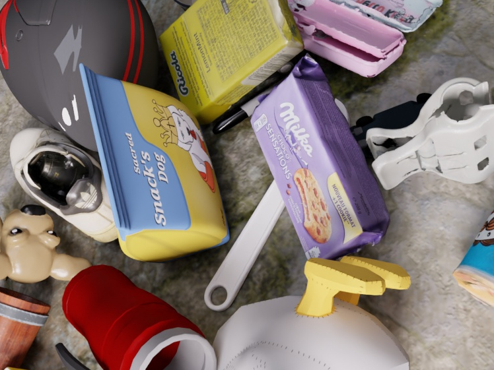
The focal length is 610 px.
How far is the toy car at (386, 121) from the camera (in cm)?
64.9
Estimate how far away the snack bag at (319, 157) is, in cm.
61.5
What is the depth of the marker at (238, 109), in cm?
73.0
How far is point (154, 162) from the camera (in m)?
0.554
